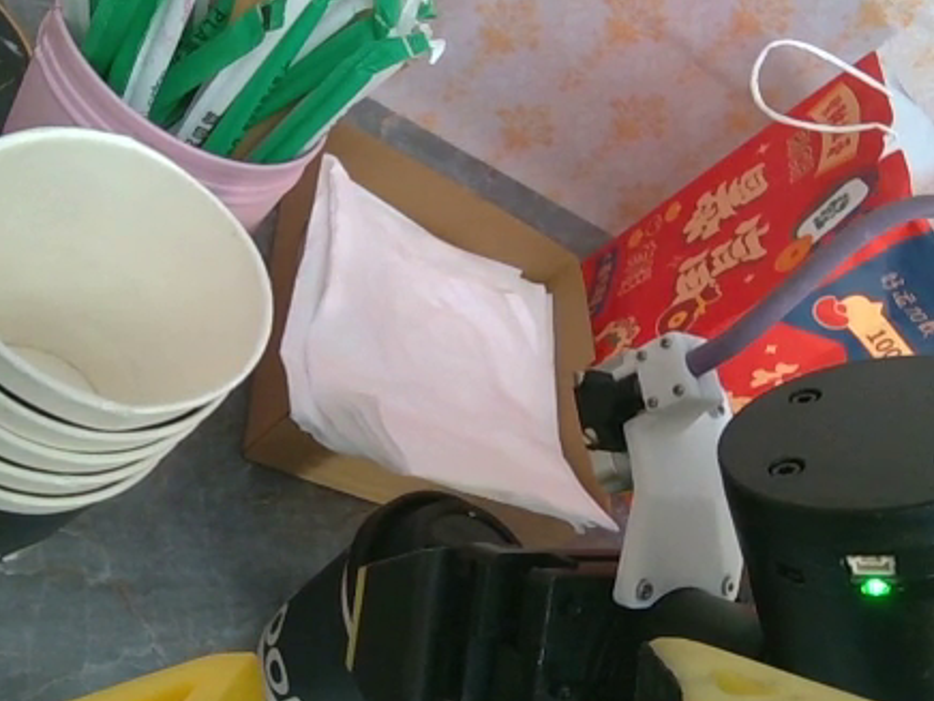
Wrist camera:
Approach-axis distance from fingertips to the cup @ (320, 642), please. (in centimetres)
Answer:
18
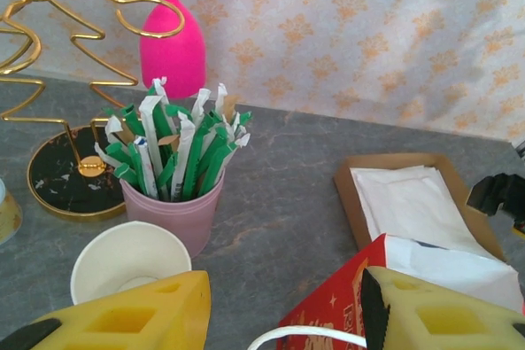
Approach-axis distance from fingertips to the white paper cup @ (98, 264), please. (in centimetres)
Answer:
15
